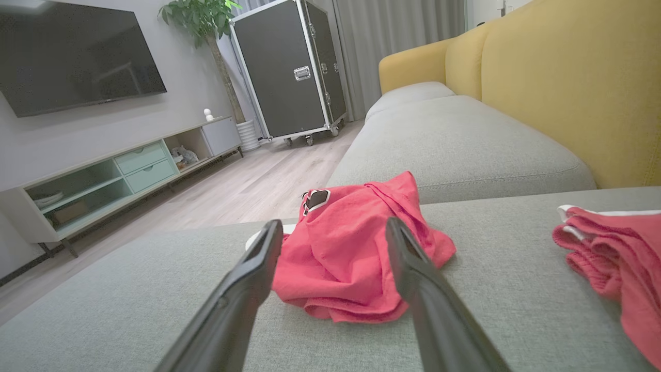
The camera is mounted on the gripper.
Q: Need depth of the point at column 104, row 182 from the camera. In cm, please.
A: 173.8
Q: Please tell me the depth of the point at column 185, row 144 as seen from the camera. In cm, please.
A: 262.2
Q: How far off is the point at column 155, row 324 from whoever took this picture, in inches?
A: 10.7
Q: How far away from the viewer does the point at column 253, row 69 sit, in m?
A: 2.478
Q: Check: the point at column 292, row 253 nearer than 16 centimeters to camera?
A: No.
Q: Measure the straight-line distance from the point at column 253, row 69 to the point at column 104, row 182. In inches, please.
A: 63.8
